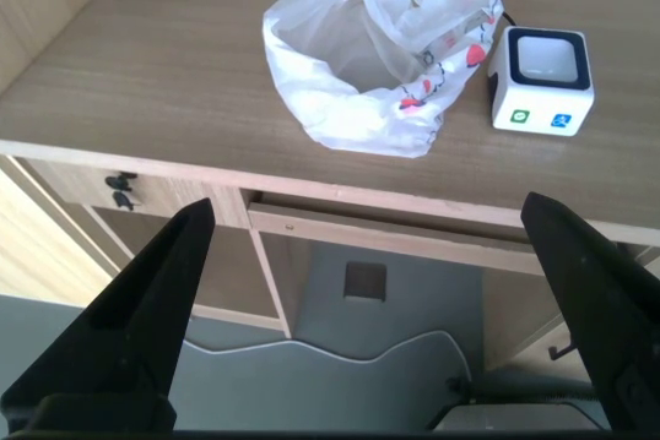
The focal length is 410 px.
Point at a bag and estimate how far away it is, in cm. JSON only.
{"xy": [373, 59], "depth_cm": 53.9}
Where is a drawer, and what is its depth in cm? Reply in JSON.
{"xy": [158, 194], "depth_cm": 53.9}
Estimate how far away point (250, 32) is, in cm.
58.8
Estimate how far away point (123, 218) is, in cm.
72.5
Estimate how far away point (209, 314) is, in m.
1.05
